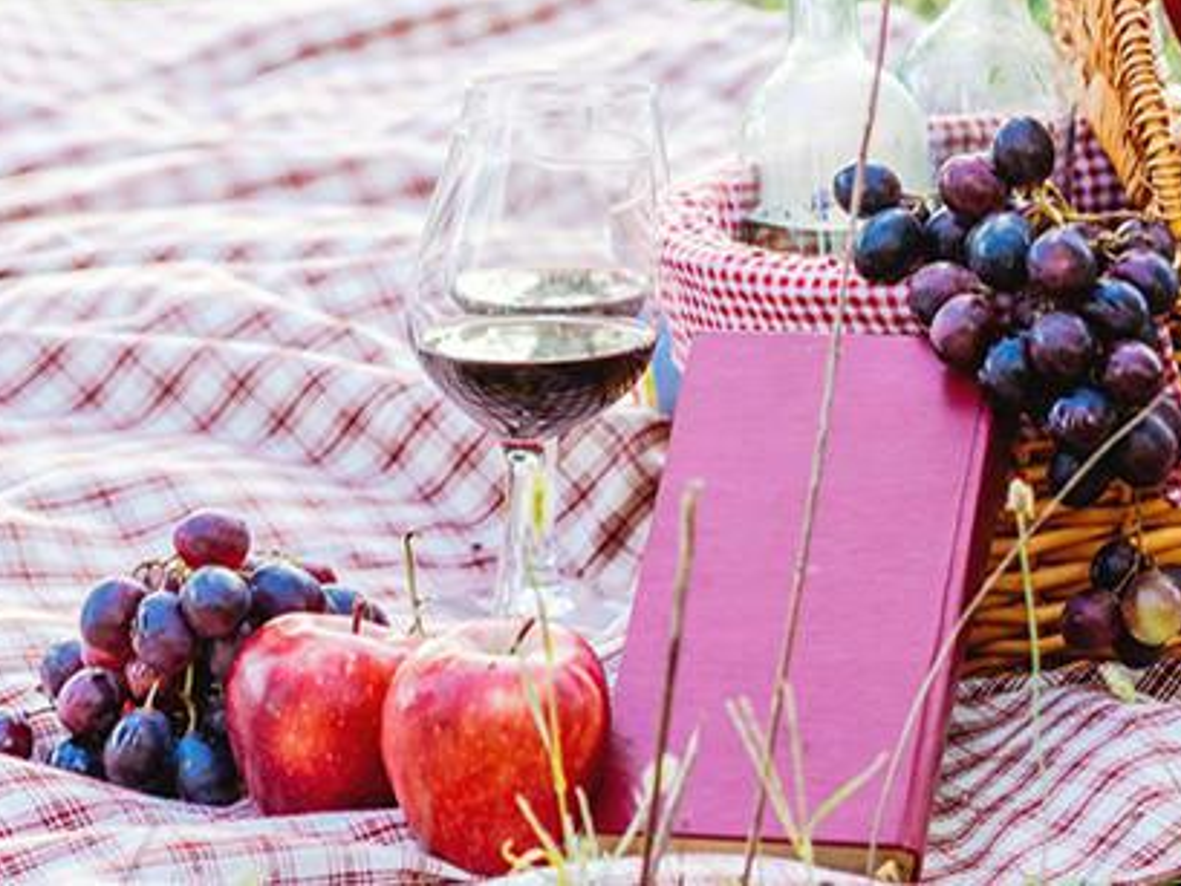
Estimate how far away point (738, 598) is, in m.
1.867
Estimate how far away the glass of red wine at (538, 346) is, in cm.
198.5
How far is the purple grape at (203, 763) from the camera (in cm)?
189.5
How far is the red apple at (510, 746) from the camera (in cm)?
180.1
